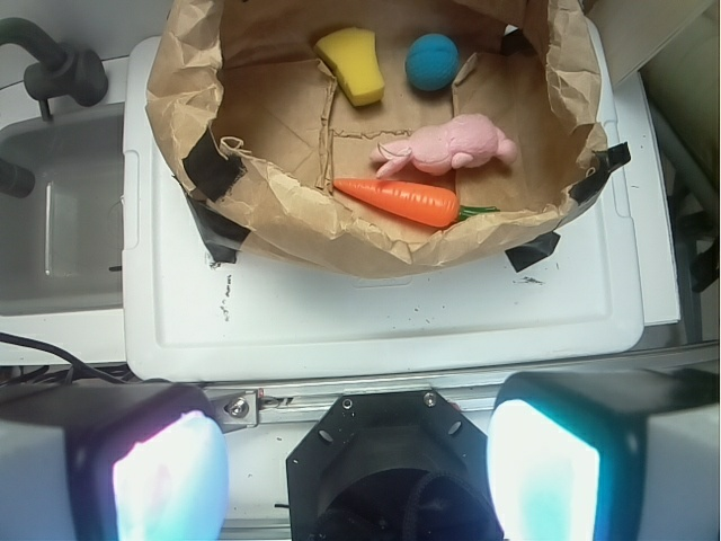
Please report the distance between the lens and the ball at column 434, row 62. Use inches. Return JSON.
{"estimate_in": 10.7}
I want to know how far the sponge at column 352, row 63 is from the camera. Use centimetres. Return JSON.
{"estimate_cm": 27.8}
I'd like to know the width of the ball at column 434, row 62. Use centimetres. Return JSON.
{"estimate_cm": 4.2}
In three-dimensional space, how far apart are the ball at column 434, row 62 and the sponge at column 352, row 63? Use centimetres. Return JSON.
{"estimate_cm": 6.2}
